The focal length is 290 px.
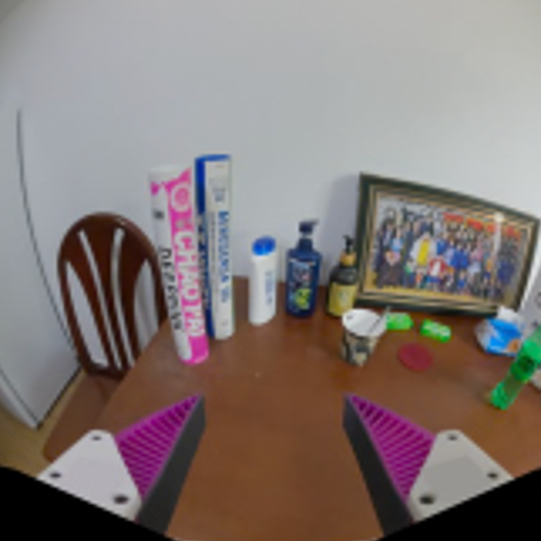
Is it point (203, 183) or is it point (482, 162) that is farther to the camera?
point (482, 162)

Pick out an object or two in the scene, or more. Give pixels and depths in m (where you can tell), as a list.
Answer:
- white bottle [263,277]: 0.656 m
- brown wooden table [270,418]: 0.477 m
- pink box [179,260]: 0.473 m
- small cup [361,334]
- blue label [304,267]: 0.670 m
- tall blue-and-white box [216,236]: 0.543 m

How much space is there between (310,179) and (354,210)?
14.5 centimetres

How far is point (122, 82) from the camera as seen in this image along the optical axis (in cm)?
67.3

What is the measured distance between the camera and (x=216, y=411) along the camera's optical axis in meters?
0.485

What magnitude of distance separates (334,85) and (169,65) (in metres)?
0.461

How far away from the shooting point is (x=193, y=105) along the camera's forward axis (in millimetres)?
701

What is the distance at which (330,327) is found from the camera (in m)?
0.710

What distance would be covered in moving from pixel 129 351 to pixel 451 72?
4.511 feet

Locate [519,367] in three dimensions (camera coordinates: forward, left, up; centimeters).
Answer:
(39.7, -49.8, -18.5)

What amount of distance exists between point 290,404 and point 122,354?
712 mm

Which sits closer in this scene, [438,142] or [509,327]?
[509,327]

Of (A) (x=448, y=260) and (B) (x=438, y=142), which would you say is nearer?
(B) (x=438, y=142)

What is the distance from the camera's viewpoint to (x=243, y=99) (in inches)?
26.74

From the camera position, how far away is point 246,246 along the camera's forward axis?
2.862 feet

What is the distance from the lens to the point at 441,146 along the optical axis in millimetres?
645

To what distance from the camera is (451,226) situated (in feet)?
2.253

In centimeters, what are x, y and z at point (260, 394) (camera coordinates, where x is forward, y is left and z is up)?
(52.4, 2.0, -23.5)
